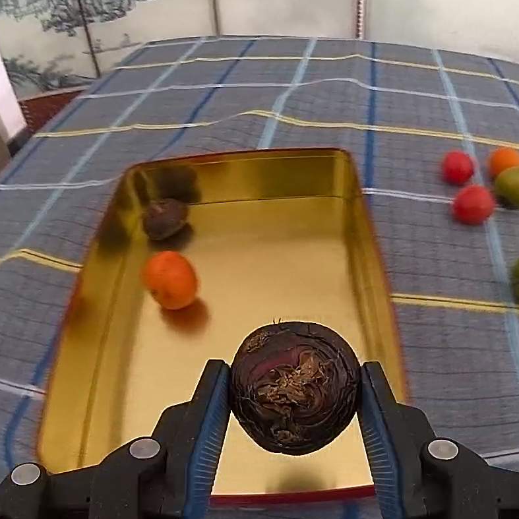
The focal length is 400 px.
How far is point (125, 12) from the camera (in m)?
1.078
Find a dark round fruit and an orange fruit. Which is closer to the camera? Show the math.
Dark round fruit: at (295, 374), depth ≈ 10.7 cm
Orange fruit: at (170, 279), depth ≈ 23.7 cm
Depths: 10.7 < 23.7
Closer: dark round fruit
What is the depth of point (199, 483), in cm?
7.0
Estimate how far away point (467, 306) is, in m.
0.254
